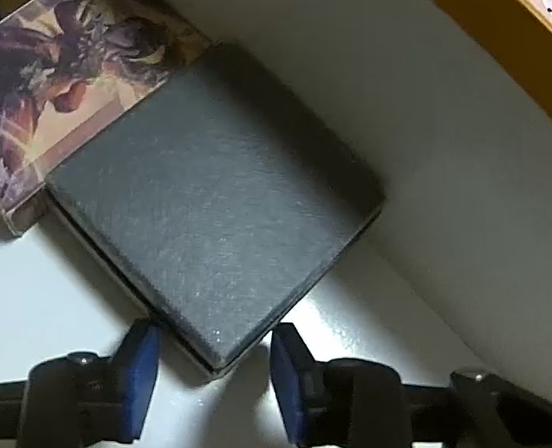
The camera depth at the grey box at (217,200) is 155 mm.
The image puts the spot at pixel (383,121) at a depth of 143 mm.
The distance separating the grey box at (217,200) and the card box at (71,69) is roughly 64 mm.
The camera's distance to the card box at (71,69) comes out to 167 mm.
Judging by eye, the spot at pixel (506,265) is 143 mm from the camera.
Measured from the camera, the spot at pixel (281,94) is 168 mm away.
The distance from the spot at pixel (506,265) to the spot at pixel (82,72) is 136 mm.
